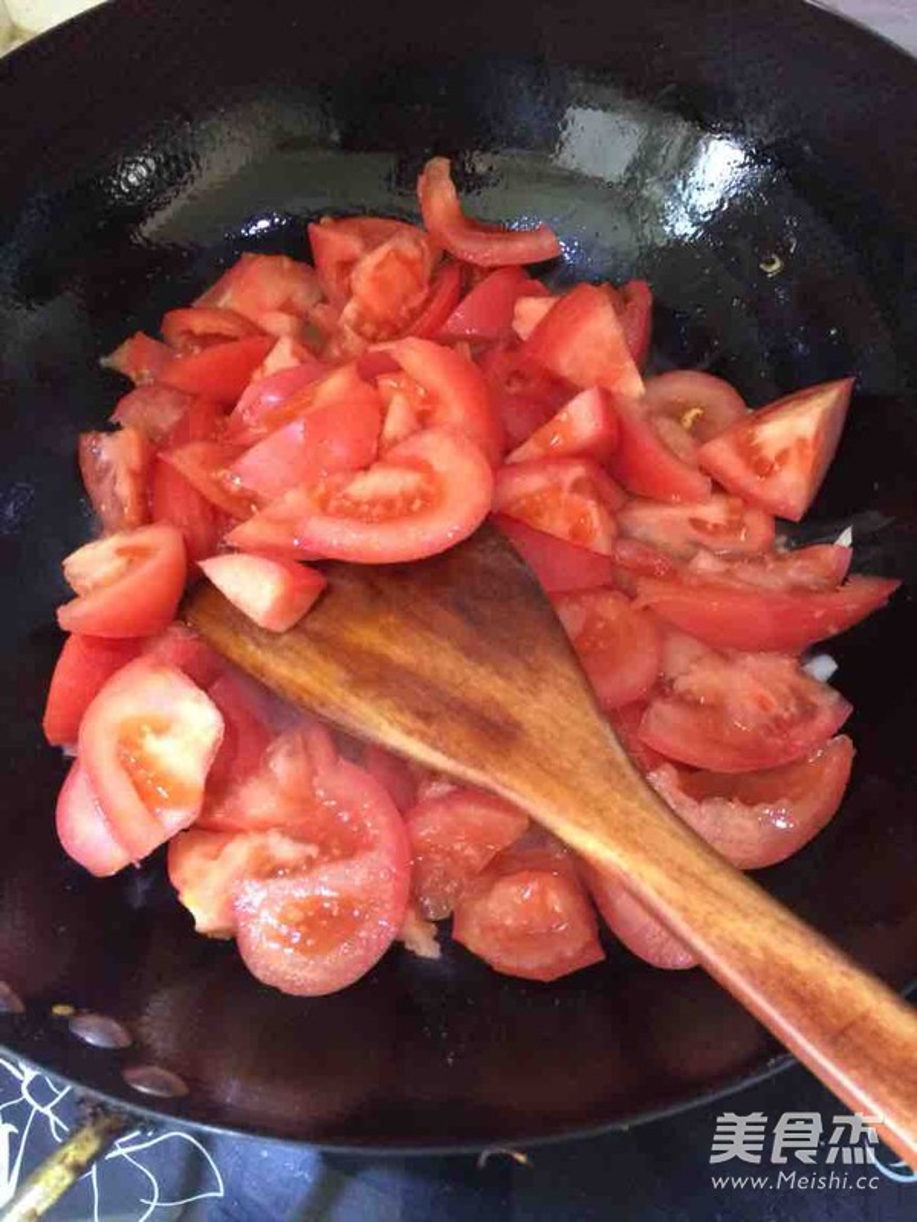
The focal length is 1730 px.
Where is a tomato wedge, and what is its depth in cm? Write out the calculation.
Pixel: (382, 506)
Opposite edges: (233, 546), (492, 478)
Span in the image = √((492 - 233)² + (546 - 478)²) = 268 px
Actual span ≈ 6.2 cm
Depth = focal length × actual span / span in the image = 1730 × 6.2 / 268 = 40.0 cm
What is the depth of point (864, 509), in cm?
43.2
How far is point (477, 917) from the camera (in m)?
0.40
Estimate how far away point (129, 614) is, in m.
0.41
